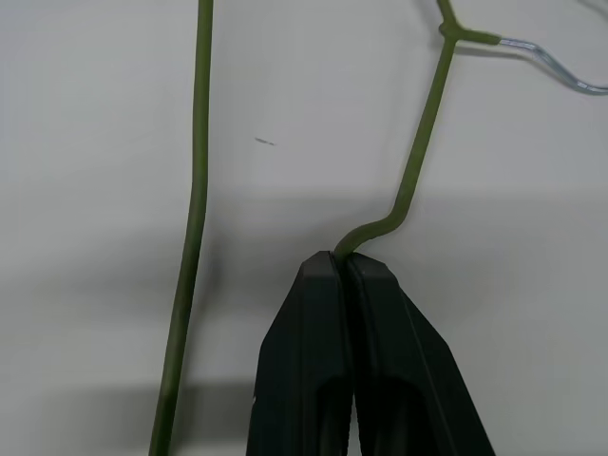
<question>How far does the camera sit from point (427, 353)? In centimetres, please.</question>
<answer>about 6.4 cm</answer>
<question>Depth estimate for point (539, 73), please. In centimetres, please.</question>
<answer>about 12.1 cm</answer>
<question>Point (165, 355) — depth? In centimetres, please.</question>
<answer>about 8.6 cm</answer>
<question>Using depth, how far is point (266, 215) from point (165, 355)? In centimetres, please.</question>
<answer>about 4.2 cm</answer>
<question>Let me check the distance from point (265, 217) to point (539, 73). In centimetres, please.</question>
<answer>about 10.2 cm</answer>
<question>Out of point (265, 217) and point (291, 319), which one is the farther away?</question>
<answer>point (265, 217)</answer>
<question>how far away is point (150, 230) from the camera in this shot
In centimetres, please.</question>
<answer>about 9.3 cm</answer>
